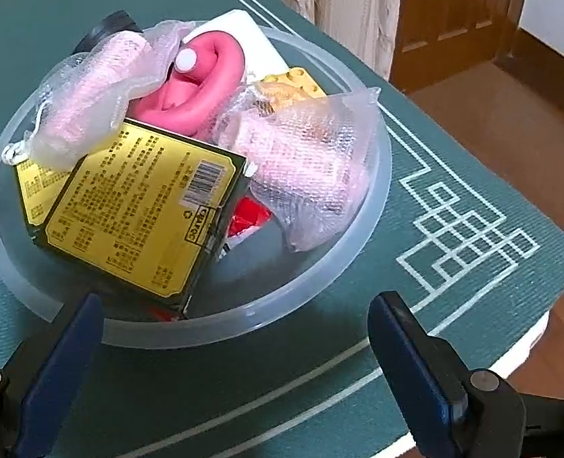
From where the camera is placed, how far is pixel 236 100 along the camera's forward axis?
200mm

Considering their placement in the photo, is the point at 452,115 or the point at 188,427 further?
the point at 452,115

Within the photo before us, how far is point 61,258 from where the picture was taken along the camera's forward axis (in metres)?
0.144

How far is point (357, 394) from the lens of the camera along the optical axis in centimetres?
17.1

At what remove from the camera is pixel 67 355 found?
0.270ft

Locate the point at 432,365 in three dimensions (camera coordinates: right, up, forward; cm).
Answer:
(3.3, -2.9, 8.2)

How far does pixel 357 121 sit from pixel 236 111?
0.055 metres

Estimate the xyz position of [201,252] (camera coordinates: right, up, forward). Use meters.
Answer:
(-0.029, -0.009, 0.149)

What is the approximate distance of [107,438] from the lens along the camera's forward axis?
155 millimetres

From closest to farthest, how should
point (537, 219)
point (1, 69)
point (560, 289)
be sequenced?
point (560, 289) → point (537, 219) → point (1, 69)

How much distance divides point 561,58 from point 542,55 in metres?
0.104

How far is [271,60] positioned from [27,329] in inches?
8.12

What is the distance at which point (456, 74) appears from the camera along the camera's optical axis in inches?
58.95

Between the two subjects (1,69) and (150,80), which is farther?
(1,69)

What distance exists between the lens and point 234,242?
0.633 ft

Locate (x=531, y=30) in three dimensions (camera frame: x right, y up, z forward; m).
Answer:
(1.091, 0.793, 1.389)

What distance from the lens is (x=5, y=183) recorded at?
0.640 feet

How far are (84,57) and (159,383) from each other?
17.5 centimetres

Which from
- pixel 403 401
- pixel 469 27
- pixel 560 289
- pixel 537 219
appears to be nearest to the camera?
pixel 403 401

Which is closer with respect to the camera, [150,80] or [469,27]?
[150,80]

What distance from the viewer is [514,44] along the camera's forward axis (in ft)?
5.198

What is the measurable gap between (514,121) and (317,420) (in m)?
1.544

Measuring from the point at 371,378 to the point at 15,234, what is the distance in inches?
7.32
